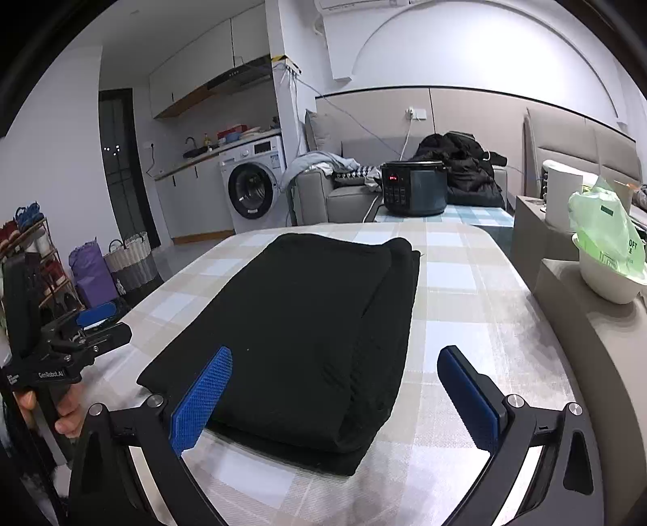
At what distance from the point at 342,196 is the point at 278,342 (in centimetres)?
156.8

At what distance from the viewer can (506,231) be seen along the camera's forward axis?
768 mm

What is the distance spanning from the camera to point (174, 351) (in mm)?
244

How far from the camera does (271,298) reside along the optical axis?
0.33m

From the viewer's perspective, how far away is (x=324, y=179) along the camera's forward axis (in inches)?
65.94

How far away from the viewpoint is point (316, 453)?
0.472ft

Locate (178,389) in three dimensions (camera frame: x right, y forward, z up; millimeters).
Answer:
(-56, 70, -40)

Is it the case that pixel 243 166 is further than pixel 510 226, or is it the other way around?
pixel 243 166

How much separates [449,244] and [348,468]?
42.9 cm

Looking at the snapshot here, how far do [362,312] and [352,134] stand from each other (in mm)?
2438

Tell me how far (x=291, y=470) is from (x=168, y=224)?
3464 mm

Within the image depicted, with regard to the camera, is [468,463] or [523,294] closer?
[468,463]

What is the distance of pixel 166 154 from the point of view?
243.9 cm

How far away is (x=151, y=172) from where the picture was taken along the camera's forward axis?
2313 mm

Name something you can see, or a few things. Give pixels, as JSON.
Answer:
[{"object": "grey side ledge", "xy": [586, 323]}, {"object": "green bag", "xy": [606, 259]}]

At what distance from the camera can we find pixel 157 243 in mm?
2656

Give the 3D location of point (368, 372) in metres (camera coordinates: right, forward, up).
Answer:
(0.032, 0.208, -0.084)
